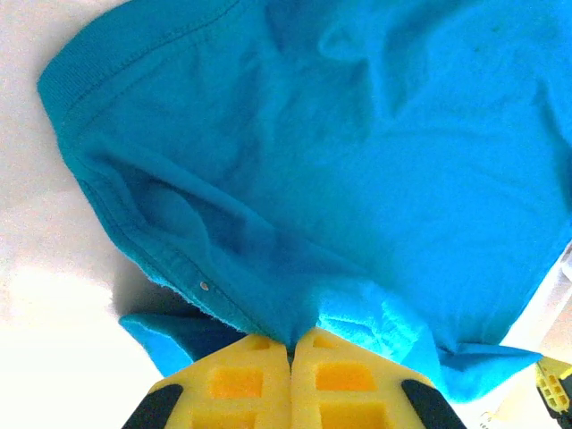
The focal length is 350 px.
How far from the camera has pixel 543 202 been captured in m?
0.395

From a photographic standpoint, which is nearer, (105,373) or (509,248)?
(105,373)

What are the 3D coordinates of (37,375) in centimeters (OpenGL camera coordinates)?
(-11.0, -7.1, -15.3)

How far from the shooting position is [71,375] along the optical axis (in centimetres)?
16.2

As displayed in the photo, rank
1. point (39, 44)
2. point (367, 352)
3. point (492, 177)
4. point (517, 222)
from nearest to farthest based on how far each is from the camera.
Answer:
point (367, 352)
point (39, 44)
point (492, 177)
point (517, 222)

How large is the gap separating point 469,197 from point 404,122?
0.429ft

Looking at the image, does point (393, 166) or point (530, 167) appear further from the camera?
point (530, 167)

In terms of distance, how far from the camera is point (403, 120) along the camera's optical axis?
8.42 inches

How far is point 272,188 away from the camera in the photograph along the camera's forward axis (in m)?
0.184

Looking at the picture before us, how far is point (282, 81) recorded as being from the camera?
165mm

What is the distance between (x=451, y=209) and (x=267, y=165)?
0.626 feet

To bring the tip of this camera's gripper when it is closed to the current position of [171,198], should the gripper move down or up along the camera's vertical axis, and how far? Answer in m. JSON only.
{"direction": "up", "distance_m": 0.041}

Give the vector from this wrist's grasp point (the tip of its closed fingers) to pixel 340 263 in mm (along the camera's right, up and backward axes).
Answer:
(34, 2, -140)

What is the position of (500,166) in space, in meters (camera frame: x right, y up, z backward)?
(0.193, 0.043, -0.313)

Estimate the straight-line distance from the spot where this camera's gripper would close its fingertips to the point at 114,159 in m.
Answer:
0.095

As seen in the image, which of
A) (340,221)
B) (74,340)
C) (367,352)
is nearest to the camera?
(367,352)

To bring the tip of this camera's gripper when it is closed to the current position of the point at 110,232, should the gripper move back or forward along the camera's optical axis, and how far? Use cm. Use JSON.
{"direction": "forward", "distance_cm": 4.1}

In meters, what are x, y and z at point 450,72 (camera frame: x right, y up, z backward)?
(0.105, 0.091, -0.224)

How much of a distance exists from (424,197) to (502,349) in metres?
0.309

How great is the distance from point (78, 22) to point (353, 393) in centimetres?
13.5

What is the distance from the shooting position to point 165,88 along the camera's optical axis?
140 mm

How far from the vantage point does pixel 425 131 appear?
0.233 meters

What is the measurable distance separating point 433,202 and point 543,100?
145 mm

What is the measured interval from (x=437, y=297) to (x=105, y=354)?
29.6 centimetres

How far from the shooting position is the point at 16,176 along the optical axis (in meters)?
0.121

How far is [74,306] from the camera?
0.493 ft

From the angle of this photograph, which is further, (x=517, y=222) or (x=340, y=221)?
(x=517, y=222)
